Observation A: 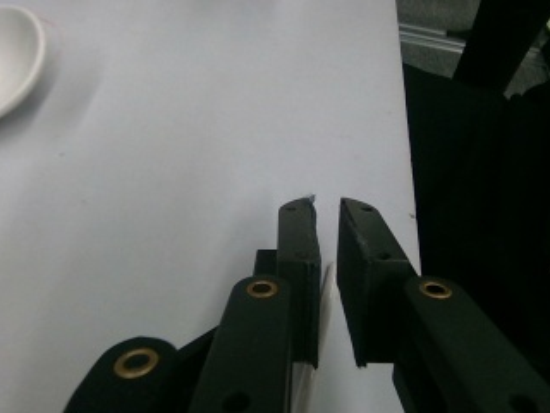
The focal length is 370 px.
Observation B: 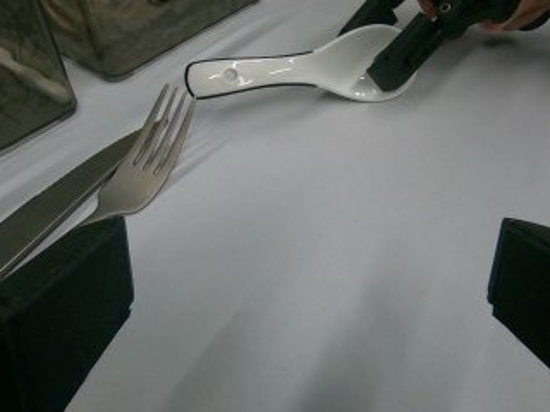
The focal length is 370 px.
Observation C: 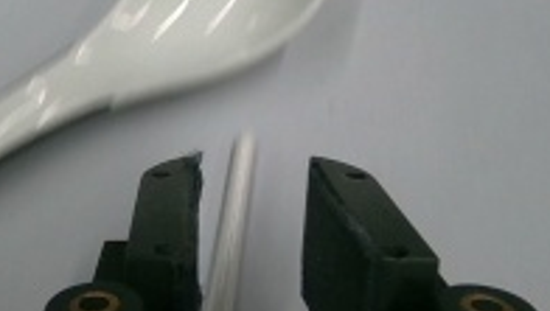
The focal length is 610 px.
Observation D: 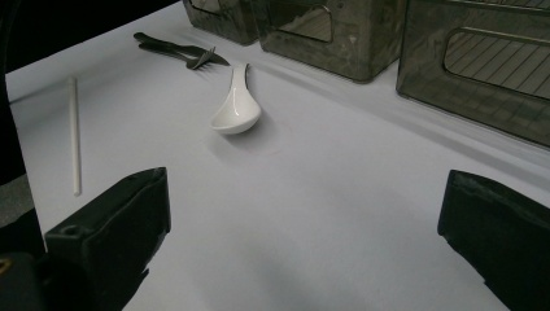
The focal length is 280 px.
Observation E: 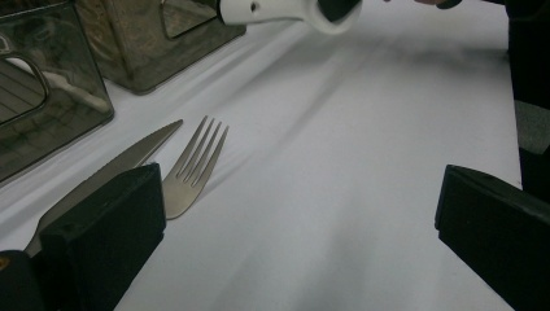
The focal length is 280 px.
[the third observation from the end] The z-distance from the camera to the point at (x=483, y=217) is 5.6 inches.
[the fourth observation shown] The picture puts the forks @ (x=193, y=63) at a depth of 13.4 inches.
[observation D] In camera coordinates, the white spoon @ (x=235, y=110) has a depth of 9.9 inches.
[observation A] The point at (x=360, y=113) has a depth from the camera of 6.4 inches.
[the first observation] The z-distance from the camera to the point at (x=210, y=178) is 5.5 inches.
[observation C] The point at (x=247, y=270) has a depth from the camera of 5.2 inches.
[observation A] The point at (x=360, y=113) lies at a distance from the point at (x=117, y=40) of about 4.4 inches.
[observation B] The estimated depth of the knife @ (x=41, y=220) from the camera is 5.9 inches.
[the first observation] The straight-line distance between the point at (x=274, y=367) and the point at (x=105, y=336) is 3.2 inches.
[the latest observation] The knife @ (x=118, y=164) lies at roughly 6.7 inches from the camera.
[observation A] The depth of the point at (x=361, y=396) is 4.3 inches.
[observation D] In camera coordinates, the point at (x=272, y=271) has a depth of 6.0 inches.
